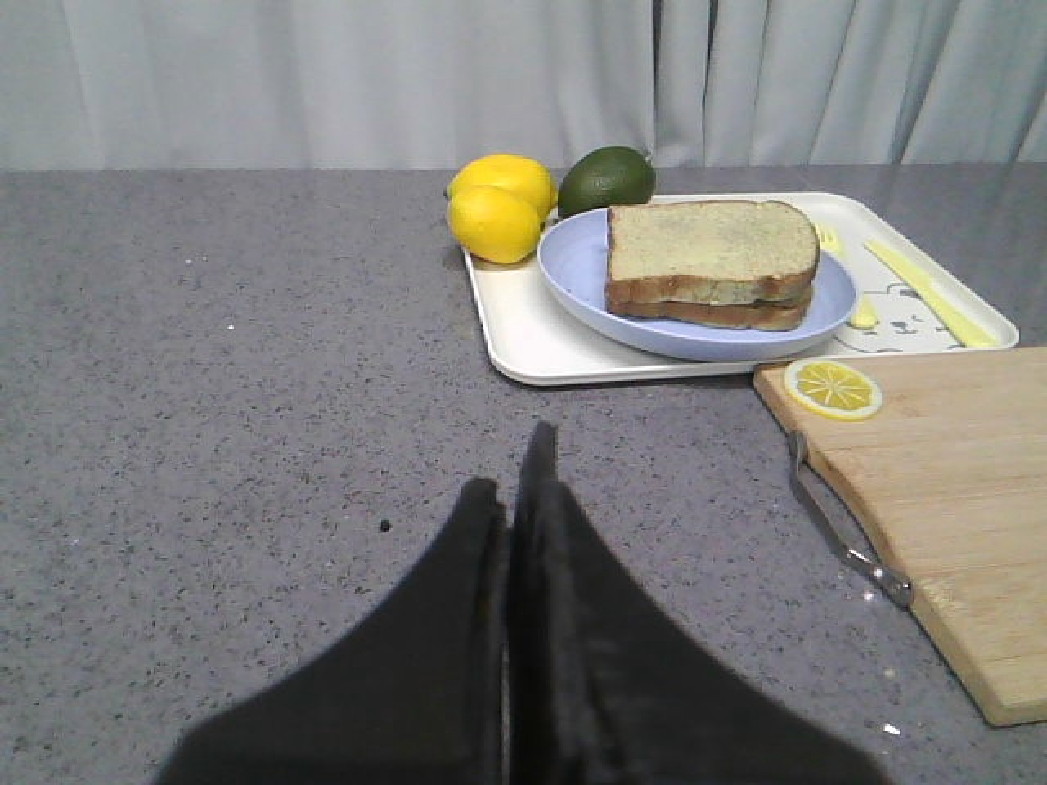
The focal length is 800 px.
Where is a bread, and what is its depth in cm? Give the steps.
Location: (717, 252)
Edges: (609, 258), (818, 248)
Apparent size = sqrt((818 - 609)^2 + (258 - 248)^2) = 209 px
True size ≈ 14.1 cm
Distance = focal length * true size / apparent size = 800 * 14.1 / 209 = 54.0 cm
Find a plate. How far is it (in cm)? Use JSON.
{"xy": [573, 249], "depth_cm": 62.5}
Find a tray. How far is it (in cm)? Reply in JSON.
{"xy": [535, 342], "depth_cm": 54.4}
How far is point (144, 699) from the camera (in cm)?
31.9
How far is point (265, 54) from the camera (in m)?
0.69
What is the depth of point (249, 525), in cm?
39.4
